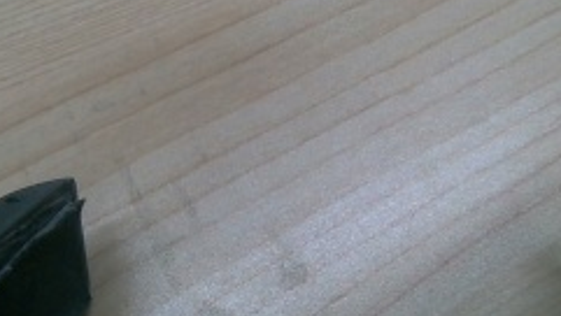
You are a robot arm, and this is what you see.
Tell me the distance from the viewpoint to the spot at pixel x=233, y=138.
112 millimetres.
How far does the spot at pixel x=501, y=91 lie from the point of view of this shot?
117 millimetres.
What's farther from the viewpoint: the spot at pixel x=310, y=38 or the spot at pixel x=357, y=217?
The spot at pixel x=310, y=38.
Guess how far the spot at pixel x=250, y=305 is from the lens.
95 millimetres.
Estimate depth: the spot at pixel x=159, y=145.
111 millimetres.
